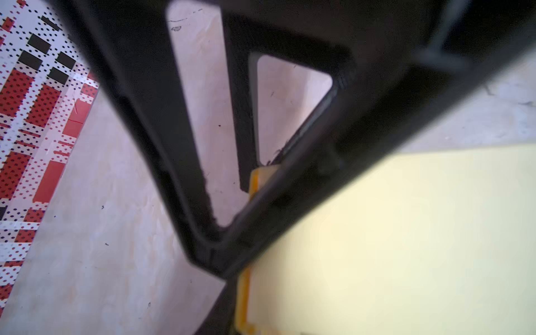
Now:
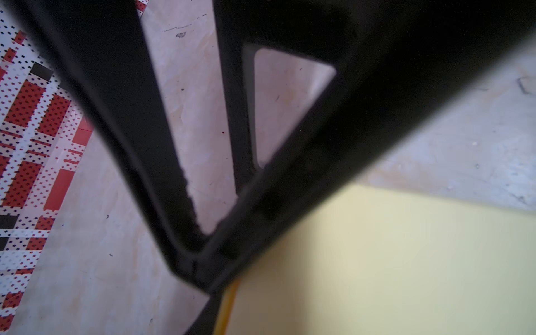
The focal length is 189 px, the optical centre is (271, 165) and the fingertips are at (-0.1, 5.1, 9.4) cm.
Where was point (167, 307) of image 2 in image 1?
[164, 291]
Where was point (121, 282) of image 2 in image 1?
[118, 270]
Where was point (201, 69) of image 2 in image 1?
[197, 63]
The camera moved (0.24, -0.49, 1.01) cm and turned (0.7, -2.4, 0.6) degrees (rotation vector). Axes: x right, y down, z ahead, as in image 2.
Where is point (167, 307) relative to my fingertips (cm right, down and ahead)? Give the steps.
Match in image 1: (164, 291)
Lens distortion: small
With the camera's turn undone = (164, 291) rotated by (-0.7, 2.4, -0.6) degrees = (175, 293)
Parallax in y = 293 − 307 = -14 px
Pixels from centre = 293 − 165 = 128 px
Depth = (focal length × move down − pixels from centre × move ahead) ÷ parallax = (189 × (-0.49) − 128 × 1.01) ÷ (-14) = (-92.61 − 129.28) ÷ (-14) = -221.89 ÷ (-14) = 15.8 cm
Right of the camera ≈ -8.8 cm
Down from the camera ≈ 11.1 cm
Offset = (right, down, depth) − fingertips = (-8.8, 11.1, 15.8) − (-0.1, 5.1, 9.4) = (-8.7, 6.0, 6.4) cm
Between the fingers? no
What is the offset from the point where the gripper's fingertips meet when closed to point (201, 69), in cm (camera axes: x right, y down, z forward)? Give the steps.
Match in image 1: (197, 63)
Lens distortion: small
With the camera's turn undone = (197, 63) rotated by (-0.7, 2.4, -0.6) degrees = (205, 68)
Parallax in x = 205 − 201 = 4 px, too small to triangulate
Depth by eye ≈ 24.5 cm
Right of the camera ≈ -9.2 cm
Down from the camera ≈ -11.6 cm
Offset = (right, down, depth) − fingertips = (-9.2, -11.6, 24.5) − (-0.1, 5.1, 9.4) = (-9.1, -16.7, 15.1) cm
Between the fingers? no
